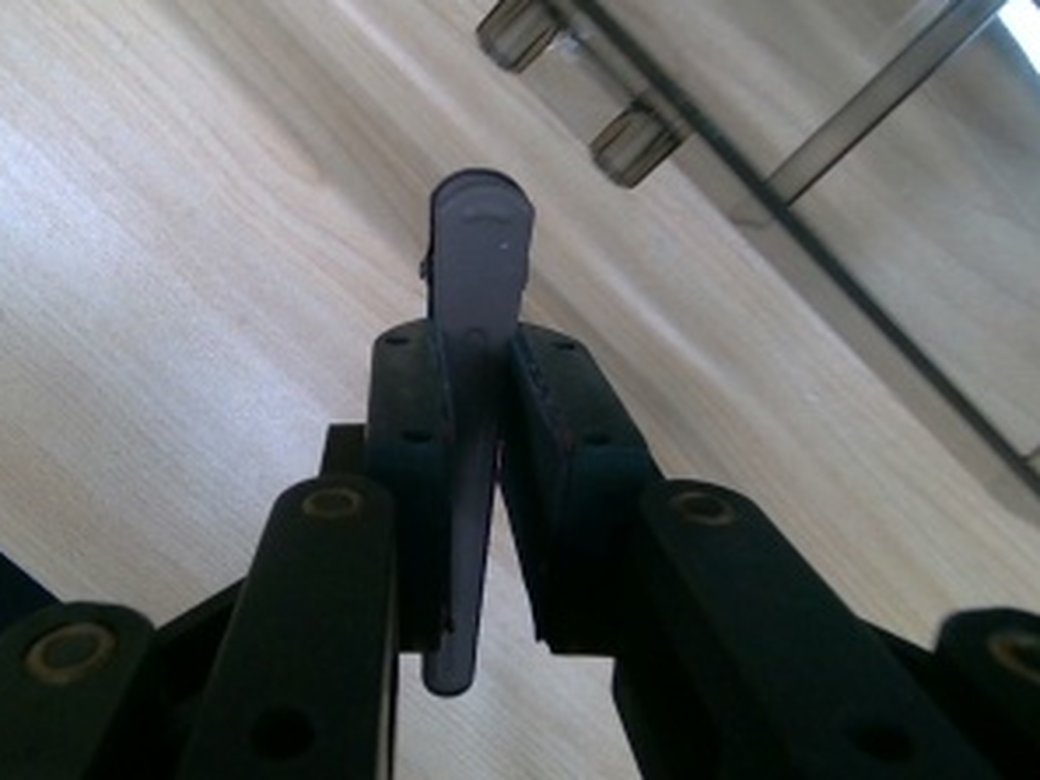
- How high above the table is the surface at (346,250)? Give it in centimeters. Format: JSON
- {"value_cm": 0.0}
